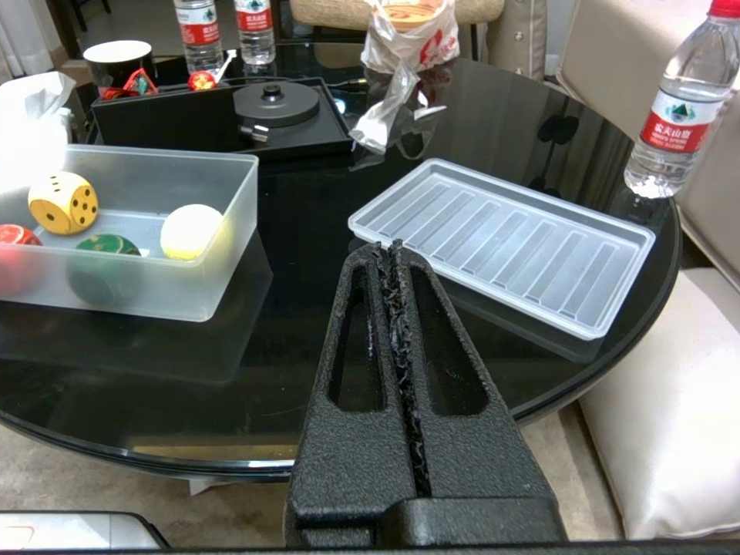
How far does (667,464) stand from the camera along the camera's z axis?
689mm

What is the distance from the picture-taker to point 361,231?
51.4 centimetres

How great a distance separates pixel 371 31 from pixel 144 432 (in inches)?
30.41

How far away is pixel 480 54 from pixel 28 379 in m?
1.65

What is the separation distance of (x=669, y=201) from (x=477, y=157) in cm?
22.9

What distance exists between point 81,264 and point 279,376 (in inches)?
7.13

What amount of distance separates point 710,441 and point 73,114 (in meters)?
1.03

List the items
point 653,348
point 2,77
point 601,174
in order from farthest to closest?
point 2,77
point 653,348
point 601,174

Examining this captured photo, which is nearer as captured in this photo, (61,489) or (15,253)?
(15,253)

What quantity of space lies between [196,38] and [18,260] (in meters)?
0.58

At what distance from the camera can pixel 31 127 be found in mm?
585

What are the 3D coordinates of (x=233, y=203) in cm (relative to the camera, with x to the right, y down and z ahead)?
(-12.0, -6.5, 43.2)

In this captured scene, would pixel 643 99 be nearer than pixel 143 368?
No

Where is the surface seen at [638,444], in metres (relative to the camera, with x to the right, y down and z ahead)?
(0.379, 0.237, 0.724)

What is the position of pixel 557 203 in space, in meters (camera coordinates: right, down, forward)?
(0.204, -0.081, 0.558)

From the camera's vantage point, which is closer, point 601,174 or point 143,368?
point 143,368

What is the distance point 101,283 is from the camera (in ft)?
1.30

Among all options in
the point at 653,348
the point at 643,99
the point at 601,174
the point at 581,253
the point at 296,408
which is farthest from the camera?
the point at 643,99

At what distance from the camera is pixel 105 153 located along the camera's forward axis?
0.50 metres

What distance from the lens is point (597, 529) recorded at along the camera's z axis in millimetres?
720

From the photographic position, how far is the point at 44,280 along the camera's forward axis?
0.40 metres

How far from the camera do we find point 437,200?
1.895 feet

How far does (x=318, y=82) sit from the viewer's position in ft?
2.69
